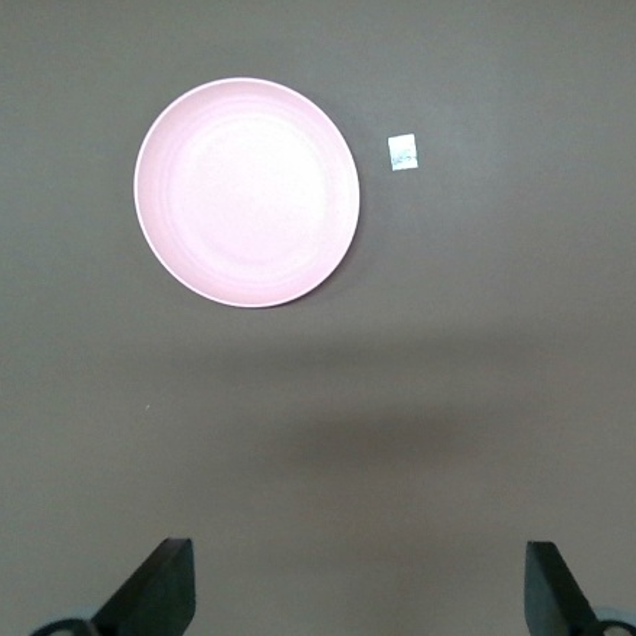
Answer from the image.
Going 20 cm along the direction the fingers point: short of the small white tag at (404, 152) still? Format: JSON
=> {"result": true}
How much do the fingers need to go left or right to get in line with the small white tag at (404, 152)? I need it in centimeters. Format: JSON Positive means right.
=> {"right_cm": 1.7}
